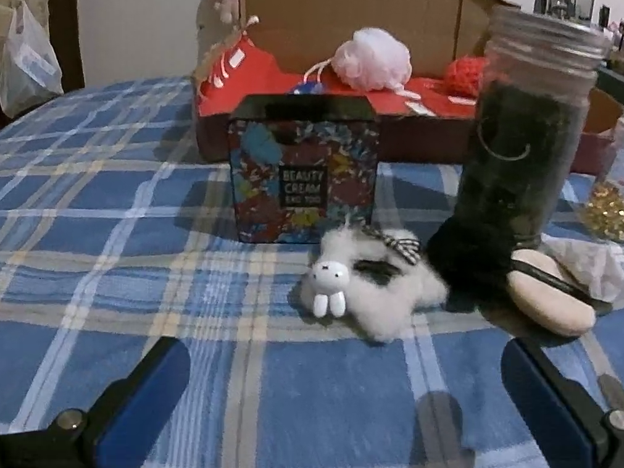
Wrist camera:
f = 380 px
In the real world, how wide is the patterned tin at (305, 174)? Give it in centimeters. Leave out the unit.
6.7

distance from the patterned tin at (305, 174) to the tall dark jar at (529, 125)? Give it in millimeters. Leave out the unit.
104

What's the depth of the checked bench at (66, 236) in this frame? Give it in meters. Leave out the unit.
0.178

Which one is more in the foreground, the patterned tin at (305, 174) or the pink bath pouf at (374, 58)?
patterned tin

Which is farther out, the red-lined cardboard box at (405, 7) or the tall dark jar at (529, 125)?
red-lined cardboard box

